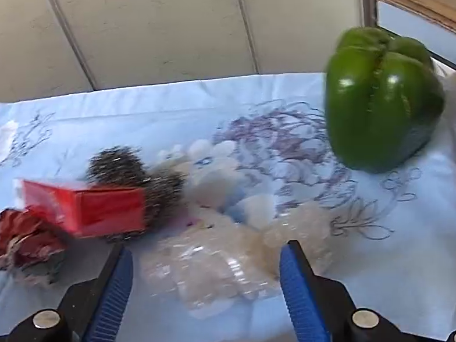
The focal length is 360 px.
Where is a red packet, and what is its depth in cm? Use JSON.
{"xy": [79, 209], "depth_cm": 16.4}
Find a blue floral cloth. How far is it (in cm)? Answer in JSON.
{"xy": [406, 227], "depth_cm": 18.4}
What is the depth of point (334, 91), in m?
0.19
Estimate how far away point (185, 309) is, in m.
0.19
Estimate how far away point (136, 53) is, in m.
0.77
